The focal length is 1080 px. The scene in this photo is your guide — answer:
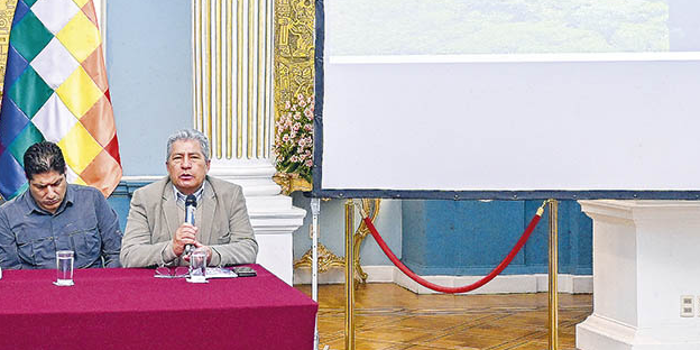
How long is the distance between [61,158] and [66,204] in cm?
17

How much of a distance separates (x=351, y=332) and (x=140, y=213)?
1563mm

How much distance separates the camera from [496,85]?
4186 mm

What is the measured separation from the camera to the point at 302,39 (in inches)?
313

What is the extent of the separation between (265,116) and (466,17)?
1315mm

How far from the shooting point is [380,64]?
166 inches

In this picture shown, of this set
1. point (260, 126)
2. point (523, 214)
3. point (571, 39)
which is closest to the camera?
point (571, 39)

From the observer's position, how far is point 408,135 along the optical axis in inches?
166

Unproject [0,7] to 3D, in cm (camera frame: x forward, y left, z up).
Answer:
(693, 228, 109)

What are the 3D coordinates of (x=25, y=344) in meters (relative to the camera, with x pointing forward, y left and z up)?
(2.33, 0.70, -0.37)

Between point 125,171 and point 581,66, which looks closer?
point 581,66

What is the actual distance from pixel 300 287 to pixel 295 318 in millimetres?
5039

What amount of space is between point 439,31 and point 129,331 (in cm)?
218

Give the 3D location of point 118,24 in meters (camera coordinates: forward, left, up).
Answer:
(6.23, 1.35, 0.88)

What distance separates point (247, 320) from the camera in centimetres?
246

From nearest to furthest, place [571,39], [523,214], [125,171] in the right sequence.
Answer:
[571,39]
[125,171]
[523,214]

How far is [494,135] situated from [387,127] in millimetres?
413

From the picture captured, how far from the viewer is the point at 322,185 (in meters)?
4.29

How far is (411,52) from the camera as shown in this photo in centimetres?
420

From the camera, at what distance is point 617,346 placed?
499 centimetres

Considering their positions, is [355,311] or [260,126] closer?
[260,126]

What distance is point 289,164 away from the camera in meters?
7.13
